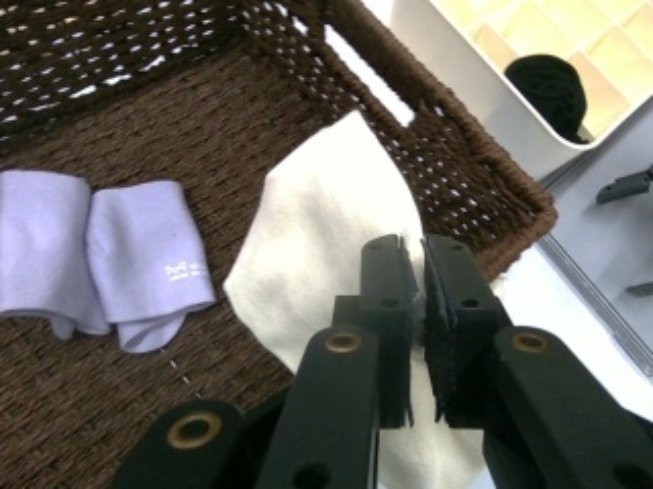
Q1. Say the depth of the dark brown woven wicker basket at x=60, y=92. (Unit: centimeters) Just the number.
A1. 30.6

Q2. Checking: how far is the spot at x=237, y=155 from my camera right now? (Unit: centimeters) Just the number.
A2. 32.1

Q3. Is the pale lilac folded sock at x=98, y=261 at less than 60 cm from the camera? Reply YES or NO.
A3. YES

Q4. Work out how far the spot at x=170, y=247 is from the camera's viewpoint. (Unit: centimeters) Just the number.
A4. 27.6

